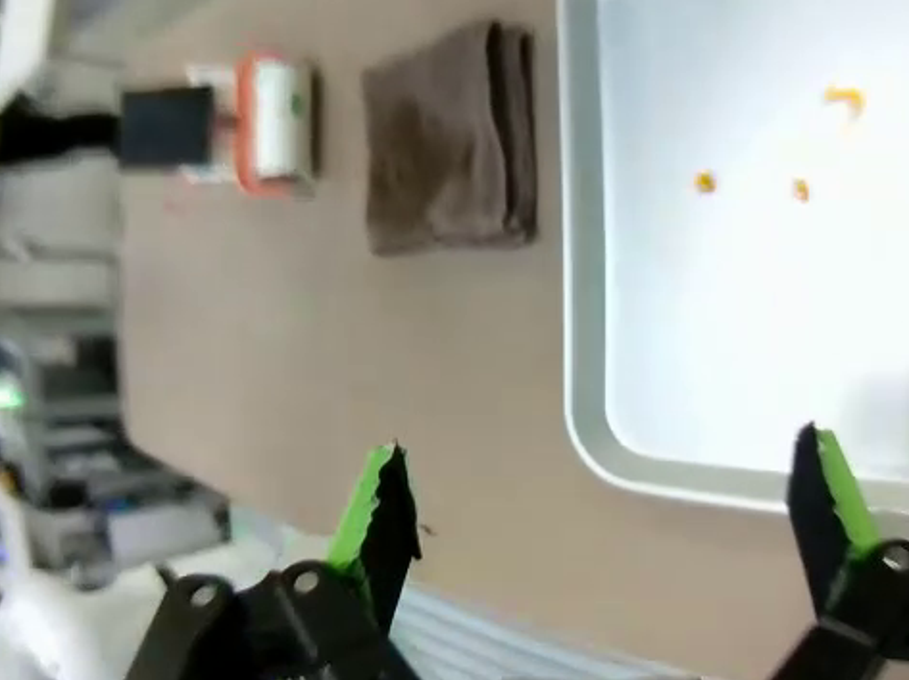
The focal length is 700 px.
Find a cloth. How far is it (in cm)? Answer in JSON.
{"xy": [446, 106], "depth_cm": 50.1}
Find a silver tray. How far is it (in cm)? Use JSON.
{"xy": [896, 308], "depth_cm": 31.4}
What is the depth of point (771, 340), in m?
0.359
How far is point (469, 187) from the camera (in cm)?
48.2
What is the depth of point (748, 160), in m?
0.371
